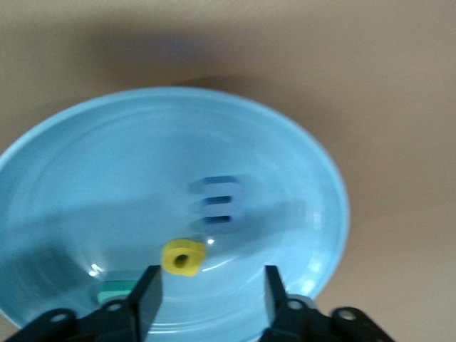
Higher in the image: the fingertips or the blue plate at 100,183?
the blue plate at 100,183

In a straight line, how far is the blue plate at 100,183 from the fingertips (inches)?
3.3 inches

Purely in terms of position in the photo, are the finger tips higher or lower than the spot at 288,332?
higher

